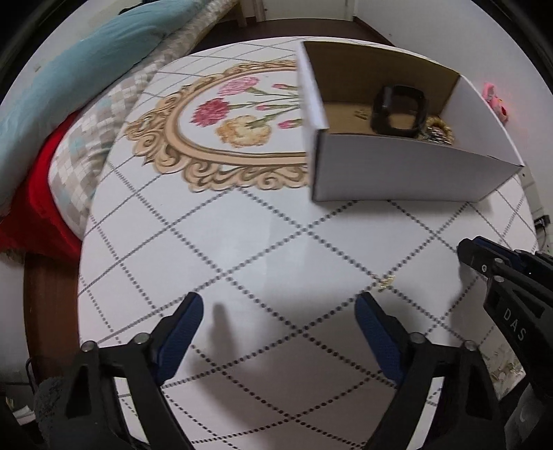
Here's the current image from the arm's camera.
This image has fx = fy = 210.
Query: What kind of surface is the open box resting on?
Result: It is resting on a table with a white, patterned covering.
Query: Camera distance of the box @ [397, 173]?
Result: 11 centimetres
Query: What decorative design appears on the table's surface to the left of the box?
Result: There is a floral design with pink and yellowish flowers inside an ornate tan scrollwork border.
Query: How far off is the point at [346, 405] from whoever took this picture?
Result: 11 centimetres
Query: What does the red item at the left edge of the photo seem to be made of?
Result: Fabric
